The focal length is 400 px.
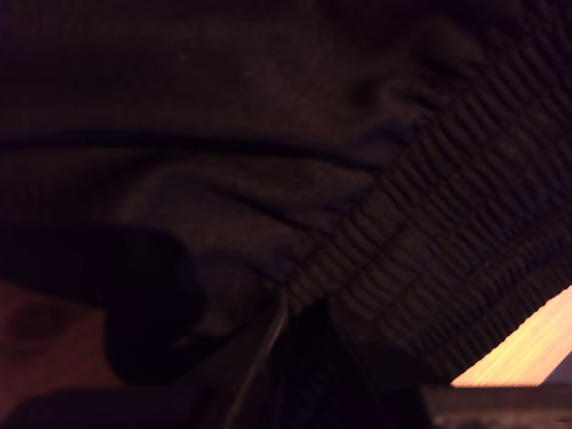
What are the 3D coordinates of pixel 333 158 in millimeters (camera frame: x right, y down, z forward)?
(12, -20, 124)

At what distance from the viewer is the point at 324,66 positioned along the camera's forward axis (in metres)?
0.118

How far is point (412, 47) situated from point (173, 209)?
0.088m

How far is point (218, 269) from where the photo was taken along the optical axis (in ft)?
0.400

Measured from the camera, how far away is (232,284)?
0.407 feet

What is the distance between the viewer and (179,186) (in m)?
0.117

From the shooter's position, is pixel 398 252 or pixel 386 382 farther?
pixel 398 252

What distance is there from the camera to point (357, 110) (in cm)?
12.3

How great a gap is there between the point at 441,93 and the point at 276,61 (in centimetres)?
5.4

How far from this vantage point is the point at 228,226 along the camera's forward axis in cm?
12.2

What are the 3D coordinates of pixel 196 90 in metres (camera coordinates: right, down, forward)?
(-0.027, -0.036, 0.110)

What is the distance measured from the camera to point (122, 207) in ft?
0.369

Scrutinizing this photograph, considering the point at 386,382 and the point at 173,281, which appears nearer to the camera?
the point at 386,382

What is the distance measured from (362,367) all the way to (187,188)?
0.069m

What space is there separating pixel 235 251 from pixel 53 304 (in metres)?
0.052

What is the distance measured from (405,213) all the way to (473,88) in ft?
0.148

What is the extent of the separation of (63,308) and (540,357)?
17.2 centimetres

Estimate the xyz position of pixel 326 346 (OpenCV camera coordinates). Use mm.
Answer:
(9, 36, 119)

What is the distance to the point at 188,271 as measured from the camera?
0.392 ft

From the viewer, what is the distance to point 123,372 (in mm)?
122
